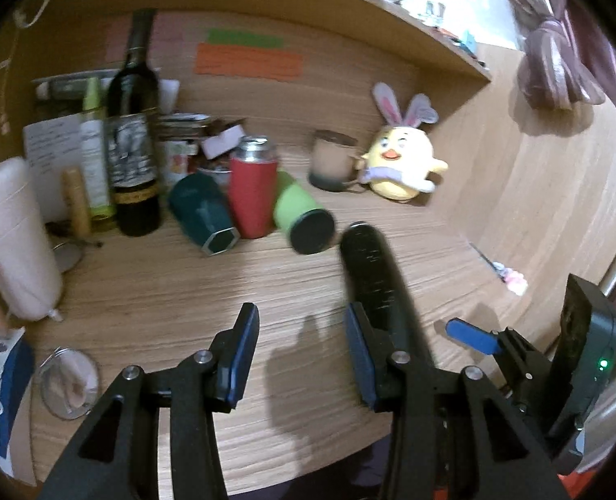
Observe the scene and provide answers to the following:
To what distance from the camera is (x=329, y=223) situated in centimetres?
30.9

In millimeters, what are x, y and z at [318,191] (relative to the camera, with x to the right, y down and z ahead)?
(23, -120, 508)

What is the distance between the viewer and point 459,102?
417mm

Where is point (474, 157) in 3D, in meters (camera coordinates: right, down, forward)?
(0.358, -0.196, 0.423)

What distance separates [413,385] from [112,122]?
330 mm

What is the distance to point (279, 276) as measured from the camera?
28.2 cm

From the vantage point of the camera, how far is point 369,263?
0.234 meters

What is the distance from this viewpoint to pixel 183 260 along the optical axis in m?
0.269

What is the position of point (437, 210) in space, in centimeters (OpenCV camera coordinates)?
(31.3, -9.6, 54.4)

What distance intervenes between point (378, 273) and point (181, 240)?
0.795ft

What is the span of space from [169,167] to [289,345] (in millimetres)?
301

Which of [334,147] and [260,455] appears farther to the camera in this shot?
[334,147]

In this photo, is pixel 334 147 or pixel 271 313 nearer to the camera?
pixel 271 313

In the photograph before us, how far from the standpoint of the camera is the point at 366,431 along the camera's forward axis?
0.152 m

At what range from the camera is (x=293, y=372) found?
0.189m

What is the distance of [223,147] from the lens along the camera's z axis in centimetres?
37.4

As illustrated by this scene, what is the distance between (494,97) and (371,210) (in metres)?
0.379

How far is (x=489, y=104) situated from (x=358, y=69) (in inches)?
11.78

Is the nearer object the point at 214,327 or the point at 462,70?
the point at 214,327

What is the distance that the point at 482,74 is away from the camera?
31.0 centimetres

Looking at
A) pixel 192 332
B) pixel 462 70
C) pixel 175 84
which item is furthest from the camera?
pixel 462 70

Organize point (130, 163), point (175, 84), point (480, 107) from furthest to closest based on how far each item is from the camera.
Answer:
point (480, 107) > point (175, 84) > point (130, 163)

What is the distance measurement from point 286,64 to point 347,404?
533 mm
